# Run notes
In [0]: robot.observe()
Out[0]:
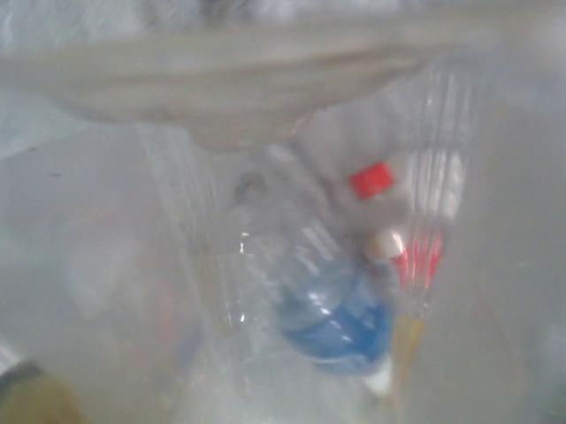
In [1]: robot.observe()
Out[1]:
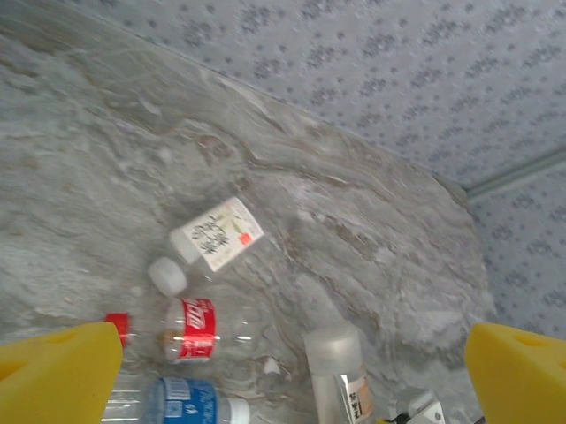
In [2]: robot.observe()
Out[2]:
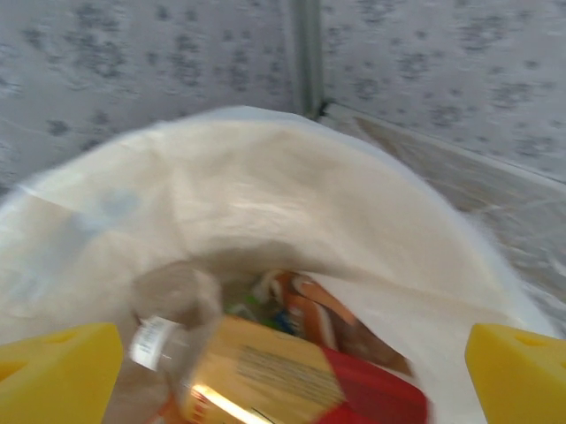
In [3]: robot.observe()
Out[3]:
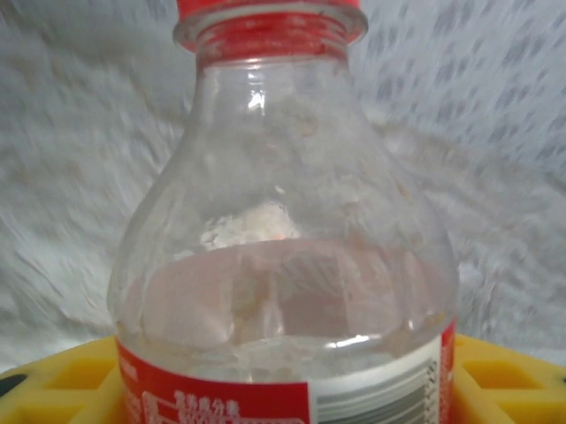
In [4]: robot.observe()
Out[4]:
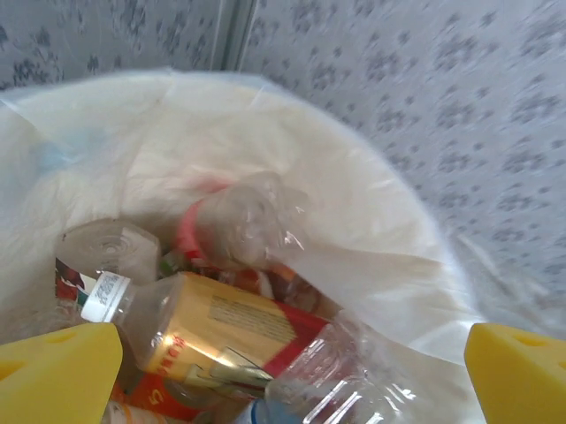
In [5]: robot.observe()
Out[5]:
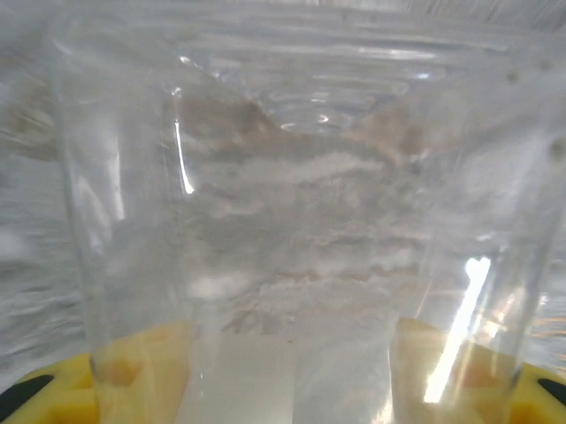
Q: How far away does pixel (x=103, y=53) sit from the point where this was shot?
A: 16.6 cm
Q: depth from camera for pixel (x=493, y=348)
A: 17.8 cm
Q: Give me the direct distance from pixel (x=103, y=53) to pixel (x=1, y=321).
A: 14.2 cm
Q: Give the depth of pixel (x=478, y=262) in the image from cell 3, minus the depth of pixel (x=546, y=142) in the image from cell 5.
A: 33.4 cm
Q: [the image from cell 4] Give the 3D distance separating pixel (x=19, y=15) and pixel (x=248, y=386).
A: 24.9 cm
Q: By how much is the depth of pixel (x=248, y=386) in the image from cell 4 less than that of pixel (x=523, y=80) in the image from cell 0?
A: 20.6 cm
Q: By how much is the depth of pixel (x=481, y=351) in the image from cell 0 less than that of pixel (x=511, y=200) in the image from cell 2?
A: 13.6 cm
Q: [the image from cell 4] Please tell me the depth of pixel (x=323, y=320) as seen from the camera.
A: 24.3 cm
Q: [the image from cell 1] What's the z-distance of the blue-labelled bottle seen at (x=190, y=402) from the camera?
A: 29.3 cm
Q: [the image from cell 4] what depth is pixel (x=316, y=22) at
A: 43.8 cm
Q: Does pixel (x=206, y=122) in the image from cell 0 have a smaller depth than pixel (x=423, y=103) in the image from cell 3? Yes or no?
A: Yes
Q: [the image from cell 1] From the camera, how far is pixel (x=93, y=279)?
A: 33.9 cm
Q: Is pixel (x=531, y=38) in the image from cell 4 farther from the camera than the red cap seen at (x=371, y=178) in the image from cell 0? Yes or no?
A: Yes
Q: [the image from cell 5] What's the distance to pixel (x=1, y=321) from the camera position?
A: 17.2 cm
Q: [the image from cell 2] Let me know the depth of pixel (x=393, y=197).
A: 14.6 cm
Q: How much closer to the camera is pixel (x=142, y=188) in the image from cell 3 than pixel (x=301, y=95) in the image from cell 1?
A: 23.2 cm
